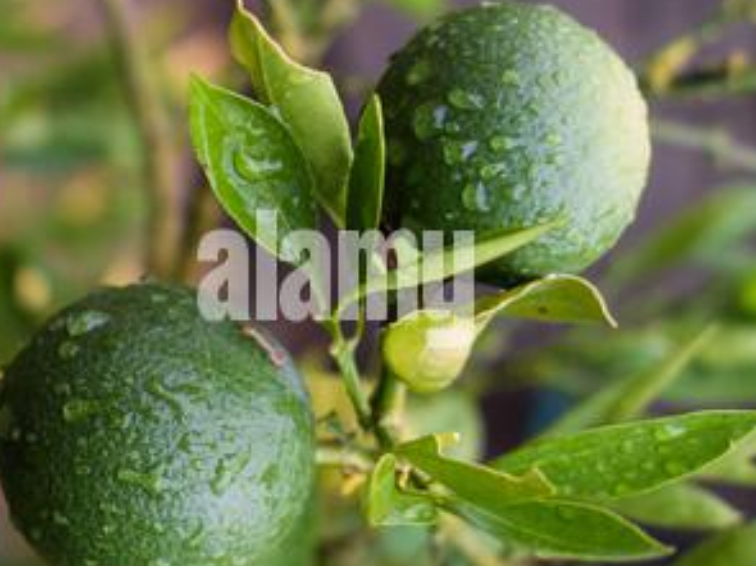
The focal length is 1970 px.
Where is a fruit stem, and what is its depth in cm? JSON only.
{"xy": [388, 403], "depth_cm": 29.7}
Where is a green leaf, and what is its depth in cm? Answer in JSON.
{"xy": [631, 452], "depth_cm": 28.5}
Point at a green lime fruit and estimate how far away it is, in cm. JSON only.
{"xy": [152, 444], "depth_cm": 27.7}
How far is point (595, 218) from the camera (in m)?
0.287
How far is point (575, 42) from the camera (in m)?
0.286
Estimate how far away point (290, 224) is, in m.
0.279
